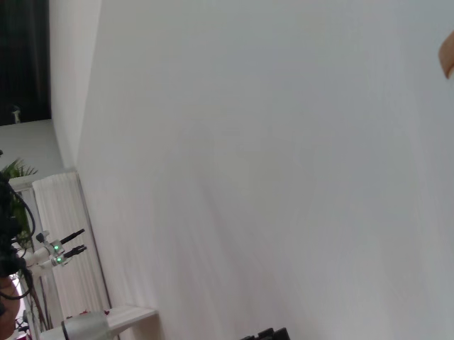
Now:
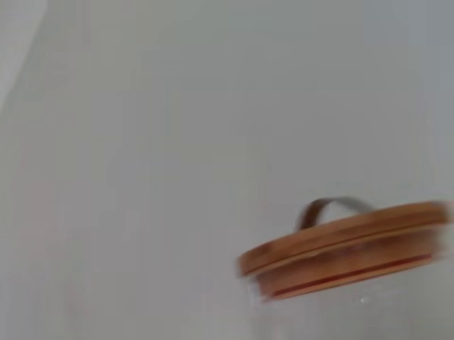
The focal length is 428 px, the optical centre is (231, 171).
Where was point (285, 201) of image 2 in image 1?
out of view
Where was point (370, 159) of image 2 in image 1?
out of view
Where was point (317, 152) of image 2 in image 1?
out of view
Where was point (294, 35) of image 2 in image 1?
out of view
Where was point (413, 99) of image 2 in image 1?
out of view
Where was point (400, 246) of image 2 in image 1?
out of view
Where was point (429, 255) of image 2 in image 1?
out of view
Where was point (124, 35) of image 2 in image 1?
out of view
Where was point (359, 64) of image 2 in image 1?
out of view
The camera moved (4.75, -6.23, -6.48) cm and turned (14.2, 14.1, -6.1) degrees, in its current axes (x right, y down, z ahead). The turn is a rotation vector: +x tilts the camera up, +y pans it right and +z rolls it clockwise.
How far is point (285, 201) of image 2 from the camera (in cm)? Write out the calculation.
In image 1: out of view, so can't triangulate
Depth ≈ 41.8 cm
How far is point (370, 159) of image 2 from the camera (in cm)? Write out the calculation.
In image 1: out of view, so can't triangulate
Depth ≈ 35.6 cm
